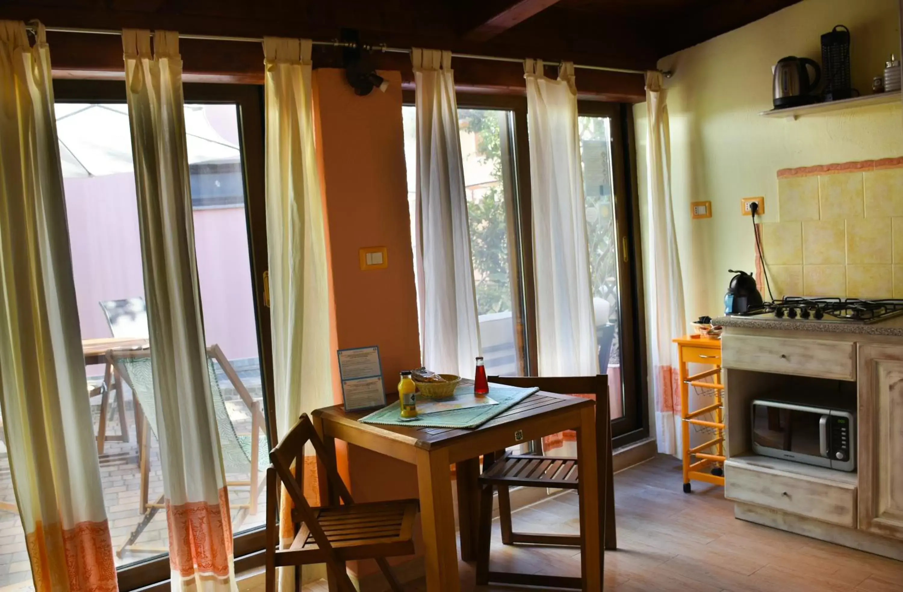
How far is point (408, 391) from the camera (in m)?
2.539
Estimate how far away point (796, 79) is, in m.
3.385
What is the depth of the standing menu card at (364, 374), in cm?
277.3
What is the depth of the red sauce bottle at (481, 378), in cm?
278.7
